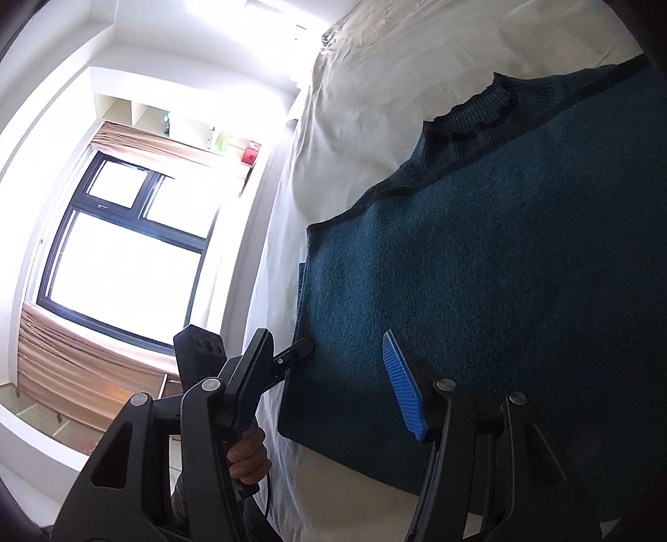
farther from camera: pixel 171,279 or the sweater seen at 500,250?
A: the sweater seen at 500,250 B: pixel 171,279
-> B
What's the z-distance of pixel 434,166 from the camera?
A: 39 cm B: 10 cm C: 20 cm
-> C
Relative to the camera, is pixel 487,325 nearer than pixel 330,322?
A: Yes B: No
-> A
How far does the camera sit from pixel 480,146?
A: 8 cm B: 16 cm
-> B
